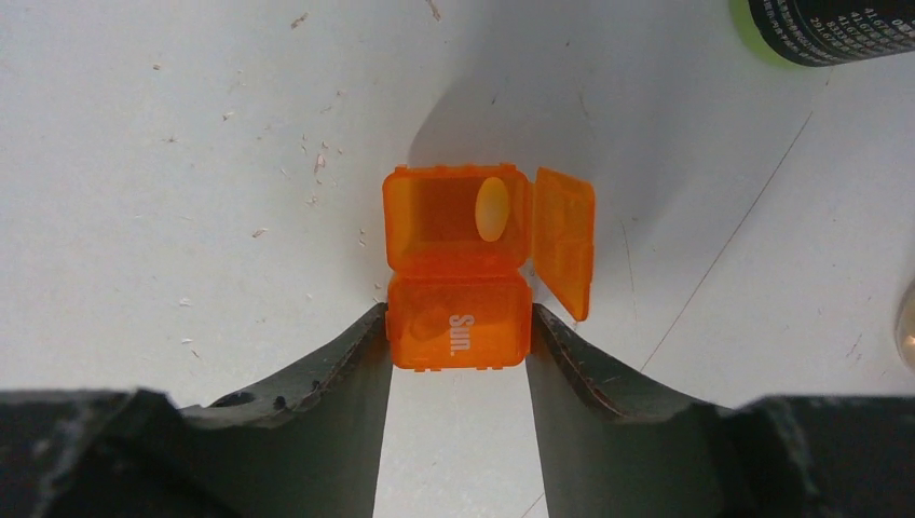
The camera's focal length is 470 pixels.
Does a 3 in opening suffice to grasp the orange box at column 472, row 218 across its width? Yep.
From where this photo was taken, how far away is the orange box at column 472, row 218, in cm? 12.5 cm.
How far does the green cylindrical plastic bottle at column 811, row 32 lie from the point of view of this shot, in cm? 11.5 cm.
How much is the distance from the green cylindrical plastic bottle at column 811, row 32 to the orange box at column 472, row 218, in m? 0.097 m.
